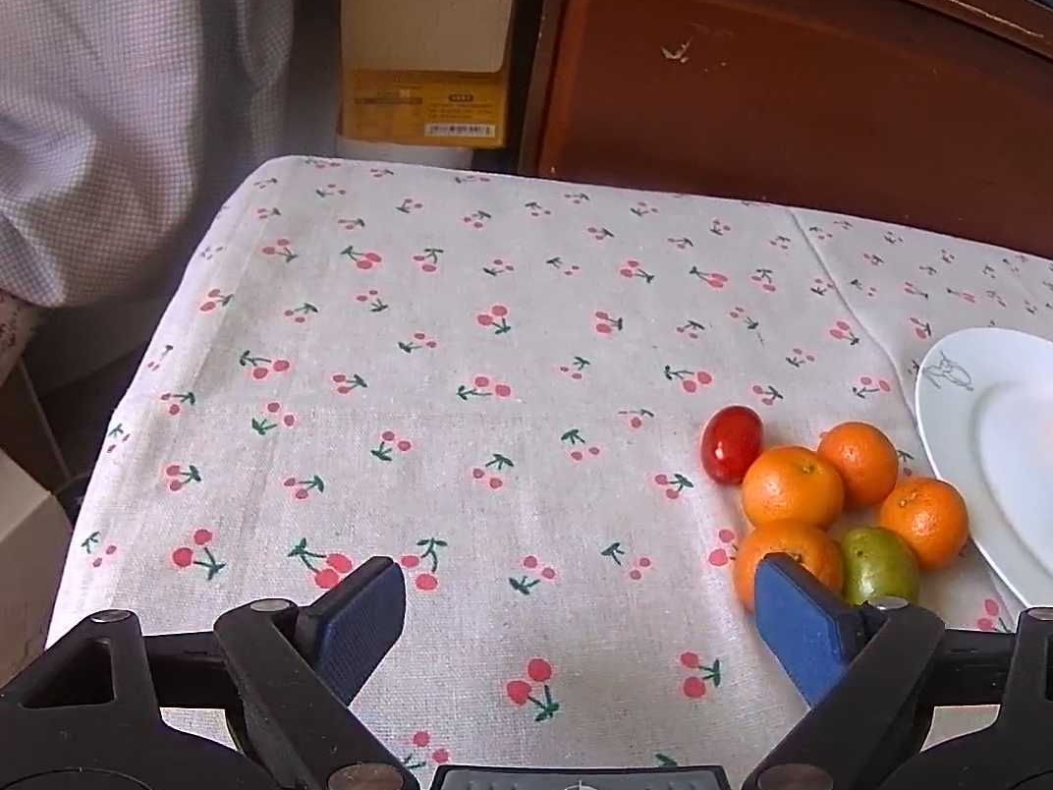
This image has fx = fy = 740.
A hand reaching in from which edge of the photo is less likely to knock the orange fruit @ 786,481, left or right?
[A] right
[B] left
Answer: B
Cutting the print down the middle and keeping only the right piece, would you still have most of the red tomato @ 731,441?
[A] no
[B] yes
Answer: B
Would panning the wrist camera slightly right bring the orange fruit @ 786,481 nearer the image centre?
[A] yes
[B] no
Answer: A
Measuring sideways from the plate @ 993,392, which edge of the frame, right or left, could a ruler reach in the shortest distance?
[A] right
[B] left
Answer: A
